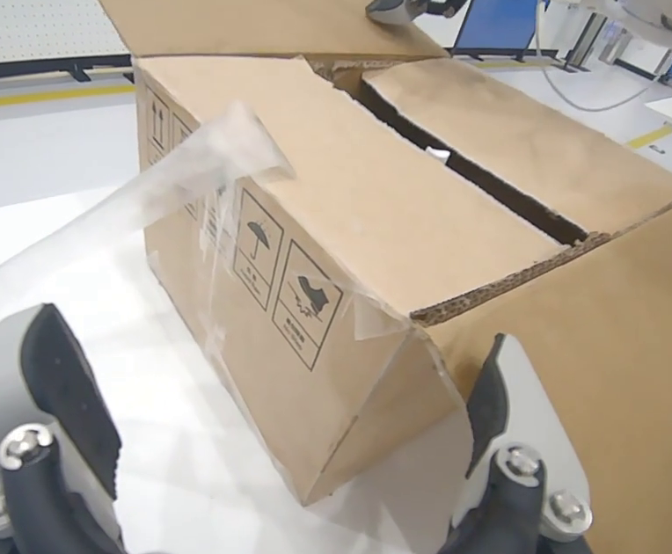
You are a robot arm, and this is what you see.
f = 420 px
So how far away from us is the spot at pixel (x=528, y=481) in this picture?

I'd estimate 77 mm.

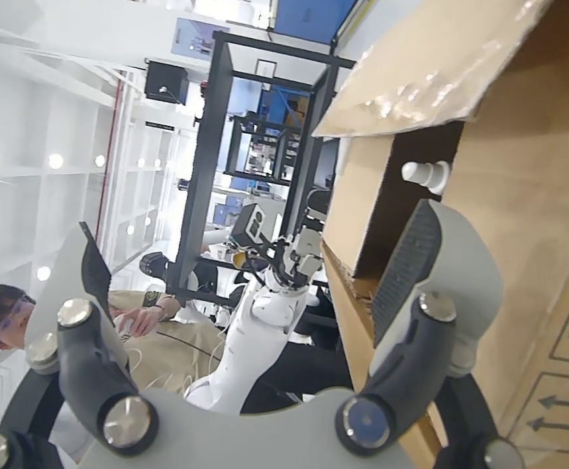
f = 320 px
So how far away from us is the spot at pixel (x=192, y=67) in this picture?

I'd estimate 3613 mm.

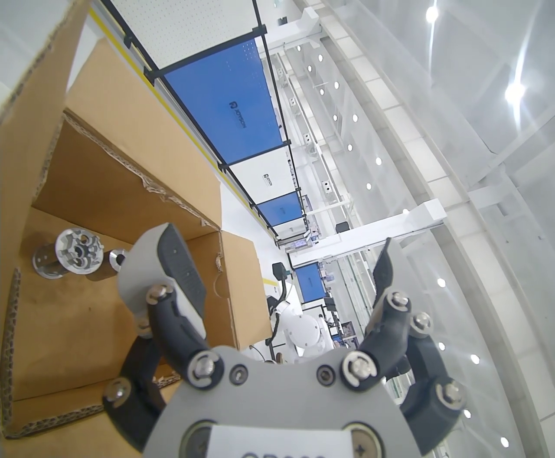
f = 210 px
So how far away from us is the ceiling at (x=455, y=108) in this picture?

I'd estimate 5856 mm.

